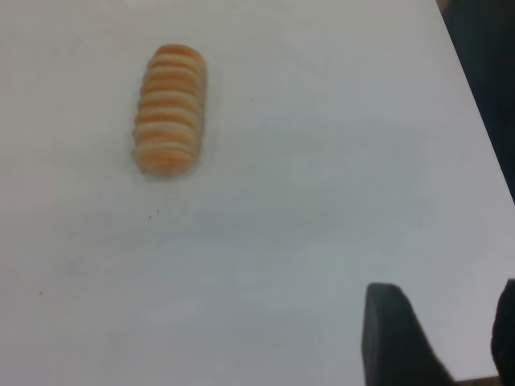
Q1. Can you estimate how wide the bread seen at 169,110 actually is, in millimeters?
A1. Around 65 millimeters, I'd say.

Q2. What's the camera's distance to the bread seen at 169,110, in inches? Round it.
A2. Approximately 18 inches.

